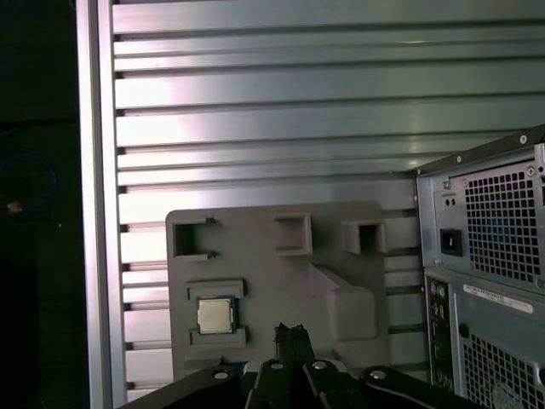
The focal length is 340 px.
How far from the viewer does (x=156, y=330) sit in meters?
0.341

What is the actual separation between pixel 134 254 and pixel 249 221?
123mm

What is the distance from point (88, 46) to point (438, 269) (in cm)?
42.3

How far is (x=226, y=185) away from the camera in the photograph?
349mm

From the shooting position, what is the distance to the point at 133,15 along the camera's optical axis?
0.353 m

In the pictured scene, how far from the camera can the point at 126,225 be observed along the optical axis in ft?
1.136

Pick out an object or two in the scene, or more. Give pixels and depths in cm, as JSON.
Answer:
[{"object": "cpu", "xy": [217, 316], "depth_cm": 32.3}]

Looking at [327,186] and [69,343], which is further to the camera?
[69,343]

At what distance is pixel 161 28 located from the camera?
353mm

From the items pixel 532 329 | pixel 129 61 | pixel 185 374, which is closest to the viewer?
pixel 532 329

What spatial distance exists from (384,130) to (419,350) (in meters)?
0.232

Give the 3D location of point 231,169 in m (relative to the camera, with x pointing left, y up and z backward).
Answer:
(0.043, 0.040, -0.349)

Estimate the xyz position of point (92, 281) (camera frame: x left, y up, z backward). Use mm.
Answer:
(184, -74, -340)

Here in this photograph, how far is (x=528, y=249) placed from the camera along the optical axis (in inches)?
8.52

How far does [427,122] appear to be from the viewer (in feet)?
1.168

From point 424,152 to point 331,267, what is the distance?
15.7 centimetres

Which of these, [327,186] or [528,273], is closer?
[528,273]

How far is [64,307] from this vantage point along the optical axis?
116.8 centimetres
